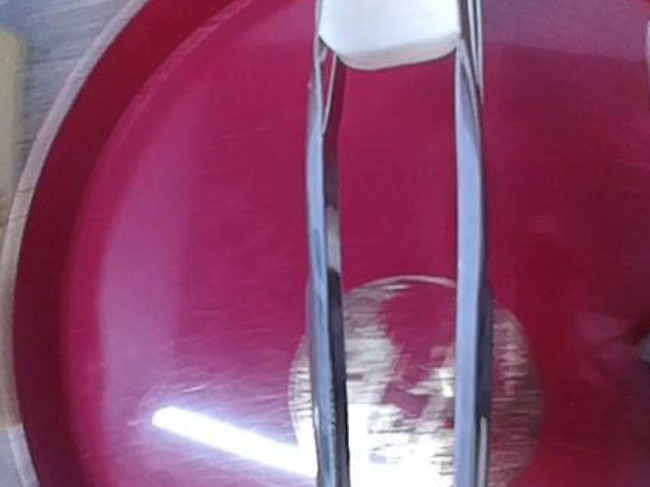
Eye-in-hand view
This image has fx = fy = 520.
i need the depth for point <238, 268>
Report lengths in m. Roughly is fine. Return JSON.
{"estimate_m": 0.16}

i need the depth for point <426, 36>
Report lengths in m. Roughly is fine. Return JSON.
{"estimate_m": 0.08}

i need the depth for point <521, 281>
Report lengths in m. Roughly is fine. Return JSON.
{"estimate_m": 0.13}

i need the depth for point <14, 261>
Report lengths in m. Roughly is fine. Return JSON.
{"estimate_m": 0.17}

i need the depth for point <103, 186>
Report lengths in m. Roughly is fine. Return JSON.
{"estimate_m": 0.18}

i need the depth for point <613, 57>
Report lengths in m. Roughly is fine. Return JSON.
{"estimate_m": 0.12}

